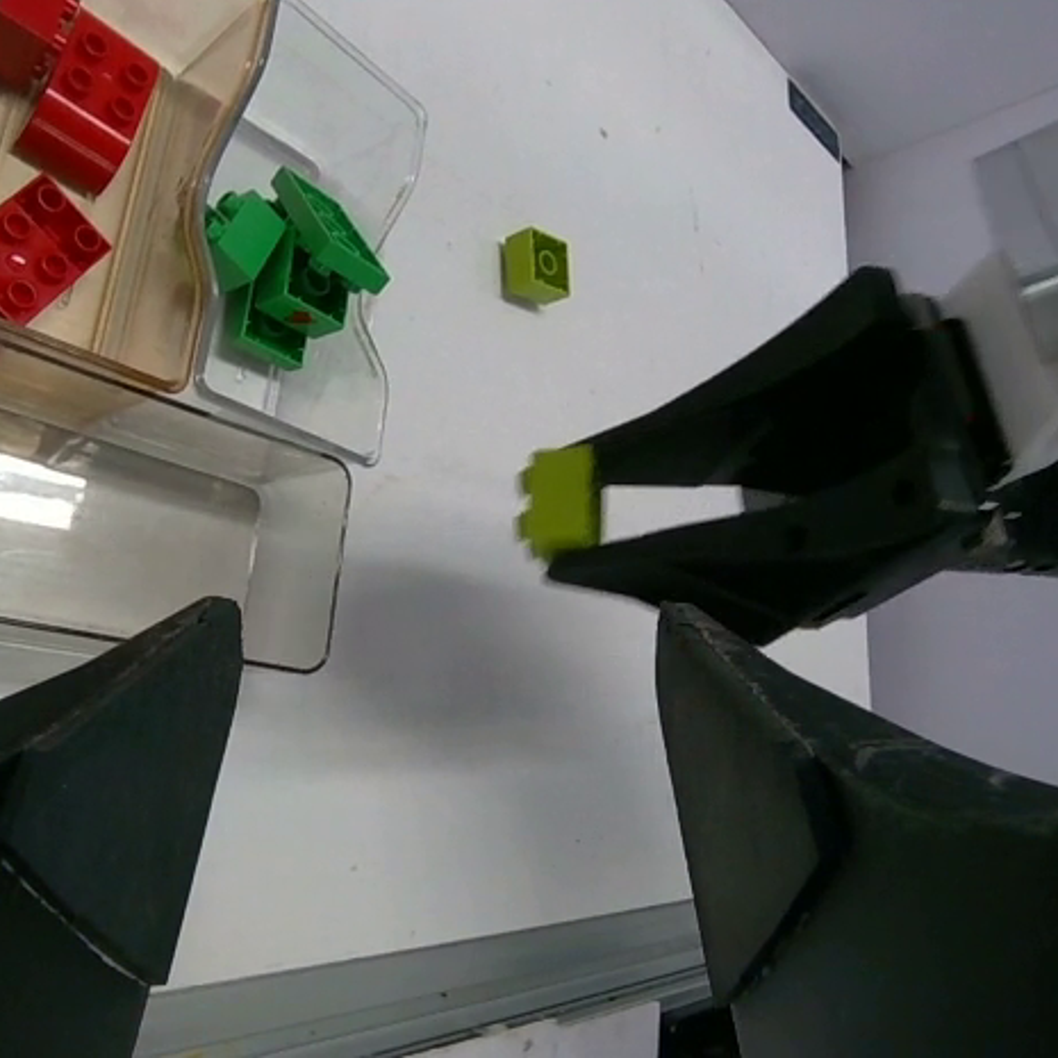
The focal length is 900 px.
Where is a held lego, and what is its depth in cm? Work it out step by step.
Location: (560, 506)
Edges: (527, 508), (601, 496)
Size in pixels = √((601 − 527)² + (508 − 496)²) = 75 px
Physical size ≈ 2.4 cm
Depth = focal length × physical size ÷ size in pixels = 900 × 2.4 ÷ 75 = 28.8 cm
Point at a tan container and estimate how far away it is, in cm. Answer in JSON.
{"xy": [155, 265], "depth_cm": 33.3}
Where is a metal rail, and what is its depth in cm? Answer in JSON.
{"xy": [451, 977], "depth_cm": 40.8}
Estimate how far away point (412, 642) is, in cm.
41.5
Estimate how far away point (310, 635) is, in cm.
31.6
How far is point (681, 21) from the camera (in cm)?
68.0
